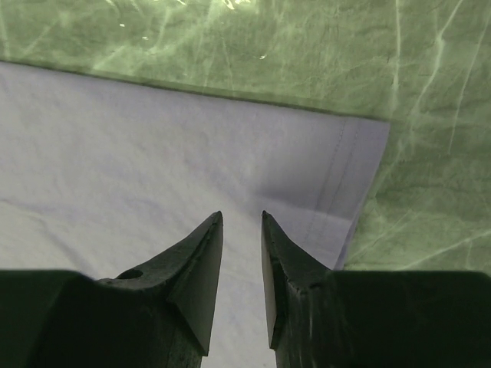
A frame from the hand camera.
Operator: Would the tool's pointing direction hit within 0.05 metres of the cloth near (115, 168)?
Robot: Nope
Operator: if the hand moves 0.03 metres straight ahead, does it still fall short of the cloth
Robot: Yep
